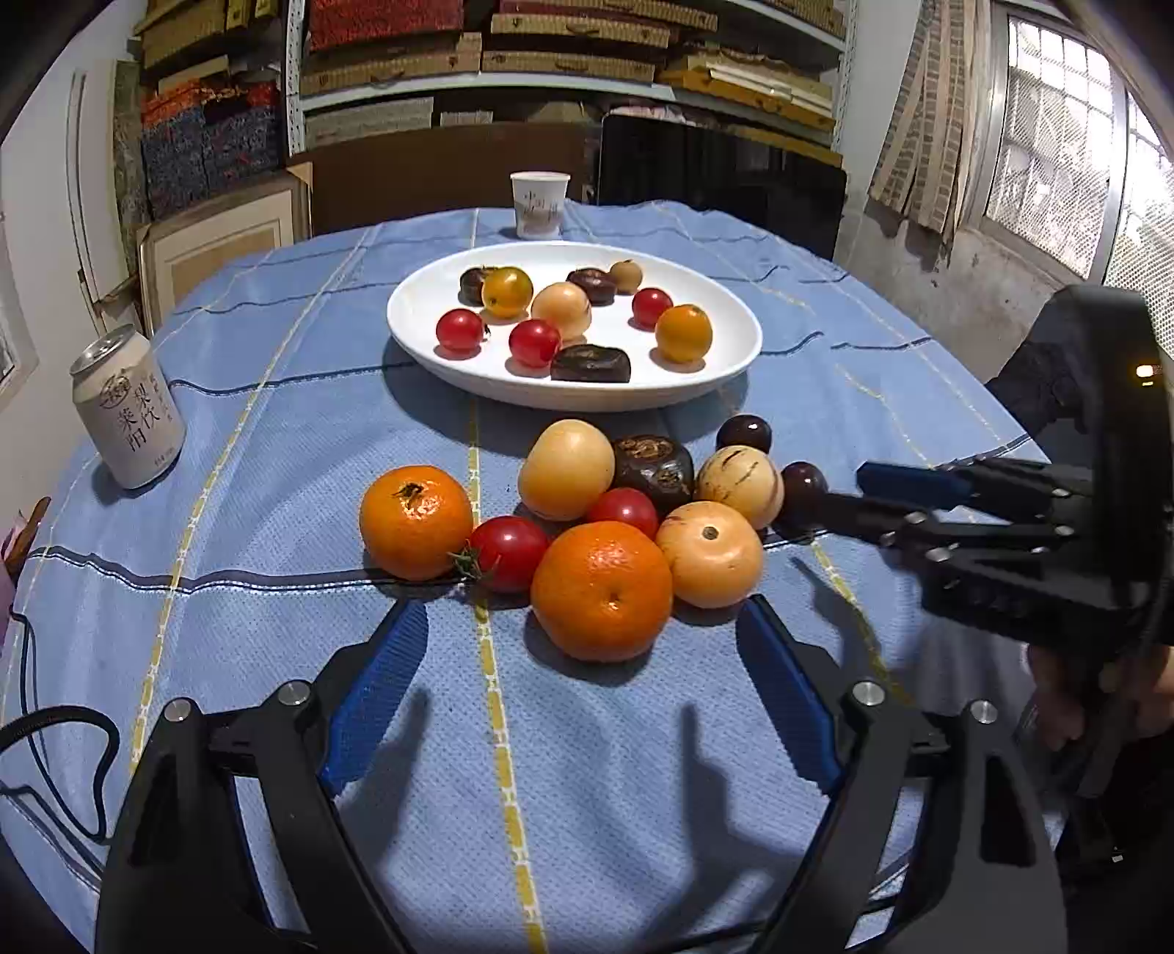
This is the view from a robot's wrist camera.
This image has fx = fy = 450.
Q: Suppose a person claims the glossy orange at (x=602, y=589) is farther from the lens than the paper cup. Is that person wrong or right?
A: wrong
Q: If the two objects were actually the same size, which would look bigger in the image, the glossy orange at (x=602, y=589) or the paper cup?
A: the glossy orange
